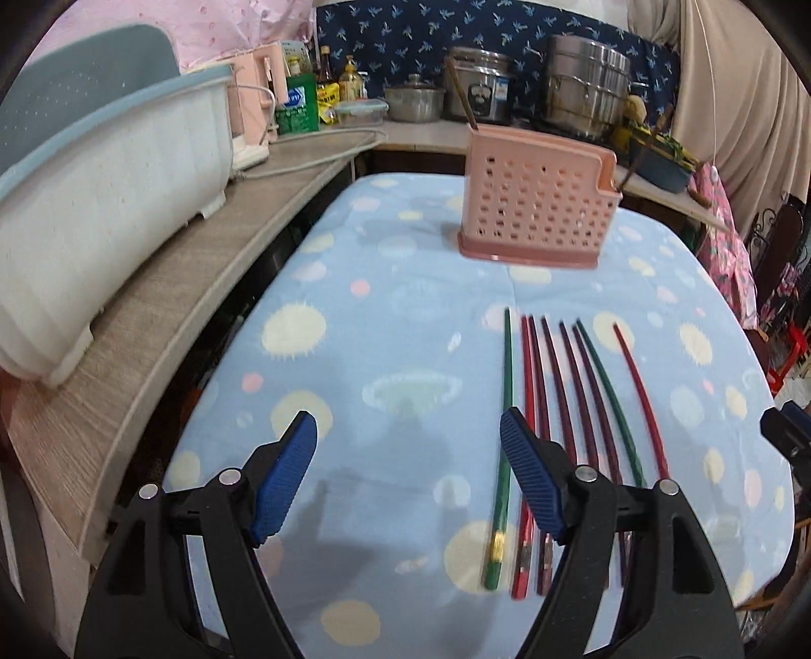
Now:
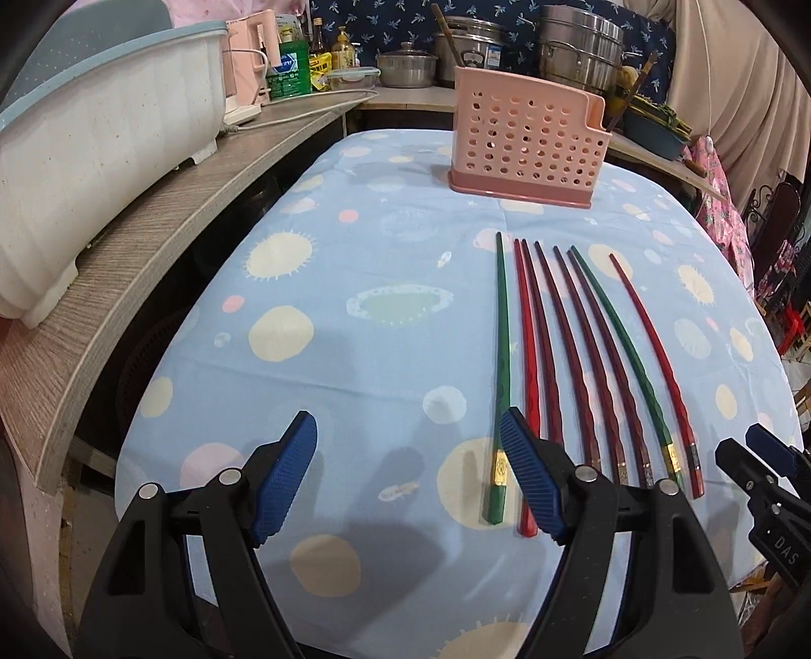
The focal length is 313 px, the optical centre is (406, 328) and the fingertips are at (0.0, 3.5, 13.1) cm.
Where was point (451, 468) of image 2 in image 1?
[457, 545]
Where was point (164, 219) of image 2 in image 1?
[178, 292]
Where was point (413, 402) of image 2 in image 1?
[424, 489]
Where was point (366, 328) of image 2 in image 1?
[381, 418]
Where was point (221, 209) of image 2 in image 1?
[235, 282]
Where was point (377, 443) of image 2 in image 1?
[392, 526]
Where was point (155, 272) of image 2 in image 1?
[175, 356]
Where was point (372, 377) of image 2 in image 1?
[388, 465]
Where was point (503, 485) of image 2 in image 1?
[500, 559]
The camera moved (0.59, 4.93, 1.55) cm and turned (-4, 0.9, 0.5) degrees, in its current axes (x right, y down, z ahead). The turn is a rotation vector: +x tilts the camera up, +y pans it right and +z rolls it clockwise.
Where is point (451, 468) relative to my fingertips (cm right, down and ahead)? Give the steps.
Match in image 1: (457, 545)
Lens distortion: too large to triangulate
Estimated depth ≈ 14.9 cm
Right of the camera ≈ 2.3 cm
Down from the camera ≈ 7.2 cm
Offset = (right, down, depth) − fingertips = (2.3, 7.2, 14.9) − (0.0, 3.5, 13.1) = (2.3, 3.7, 1.8) cm
Between the fingers? no
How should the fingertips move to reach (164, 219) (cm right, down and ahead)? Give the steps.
Match in image 1: (178, 292)
Lens distortion: too large to triangulate
Estimated depth ≈ 19.8 cm
Right of the camera ≈ -21.0 cm
Down from the camera ≈ -9.5 cm
Offset = (right, down, depth) − fingertips = (-21.0, -9.5, 19.8) − (0.0, 3.5, 13.1) = (-21.0, -13.0, 6.7) cm
Between the fingers? no
